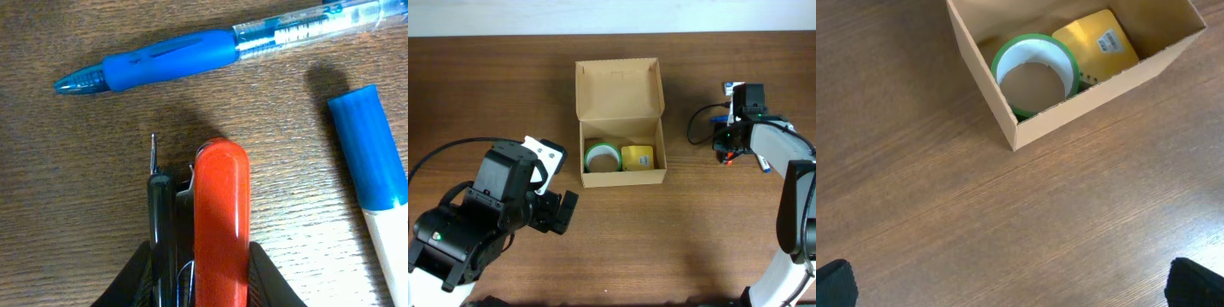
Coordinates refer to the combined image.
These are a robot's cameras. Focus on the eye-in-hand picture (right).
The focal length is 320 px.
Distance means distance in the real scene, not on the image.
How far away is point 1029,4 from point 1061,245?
26.8cm

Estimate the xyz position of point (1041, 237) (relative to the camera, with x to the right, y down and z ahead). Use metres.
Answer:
(0.023, 0.091, 0.345)

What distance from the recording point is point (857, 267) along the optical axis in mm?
333

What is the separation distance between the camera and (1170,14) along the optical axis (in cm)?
30.9

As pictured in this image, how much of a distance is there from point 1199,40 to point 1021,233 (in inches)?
12.37

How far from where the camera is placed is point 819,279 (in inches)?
3.04

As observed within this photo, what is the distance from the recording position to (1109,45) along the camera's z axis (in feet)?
1.205

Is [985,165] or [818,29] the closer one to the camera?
[985,165]

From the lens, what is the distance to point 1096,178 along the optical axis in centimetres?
35.8

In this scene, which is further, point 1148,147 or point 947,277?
point 1148,147

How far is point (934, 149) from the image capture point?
0.359m

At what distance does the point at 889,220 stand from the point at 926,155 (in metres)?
0.081

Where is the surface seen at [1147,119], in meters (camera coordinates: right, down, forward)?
(0.147, -0.039, 0.372)

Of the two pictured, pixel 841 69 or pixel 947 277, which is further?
pixel 841 69

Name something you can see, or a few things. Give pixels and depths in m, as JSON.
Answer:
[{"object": "yellow block", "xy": [1100, 42], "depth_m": 0.367}, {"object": "green tape roll", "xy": [1035, 42], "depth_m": 0.338}]

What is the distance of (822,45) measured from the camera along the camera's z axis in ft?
1.239

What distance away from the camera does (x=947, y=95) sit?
0.371m
